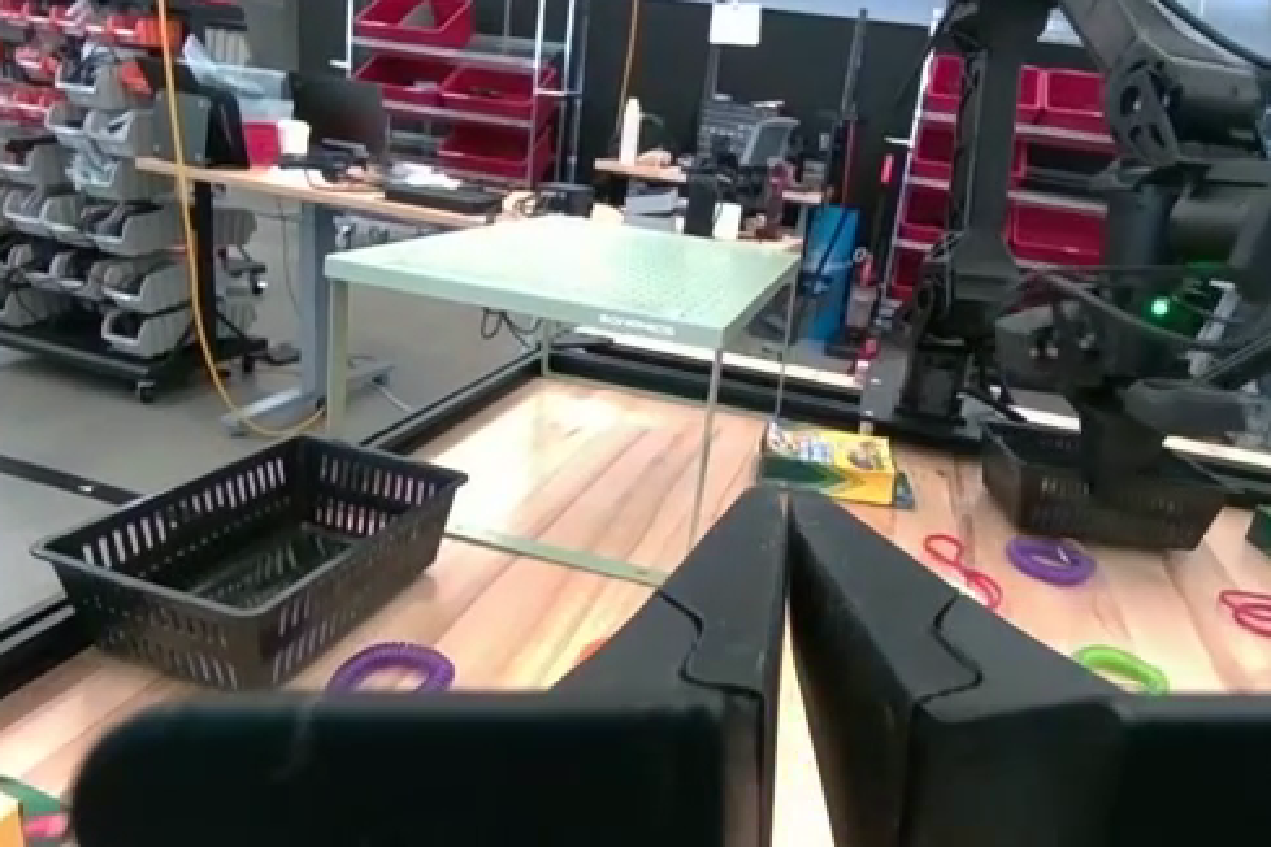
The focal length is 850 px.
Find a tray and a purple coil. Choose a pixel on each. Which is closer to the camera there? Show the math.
Tray: pixel (1157, 518), depth: about 59.7 cm
Purple coil: pixel (396, 656), depth: about 37.6 cm
Depths: 37.6 < 59.7
Closer: purple coil
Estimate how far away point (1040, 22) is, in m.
0.680
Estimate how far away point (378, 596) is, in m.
0.408
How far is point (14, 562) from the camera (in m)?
1.794
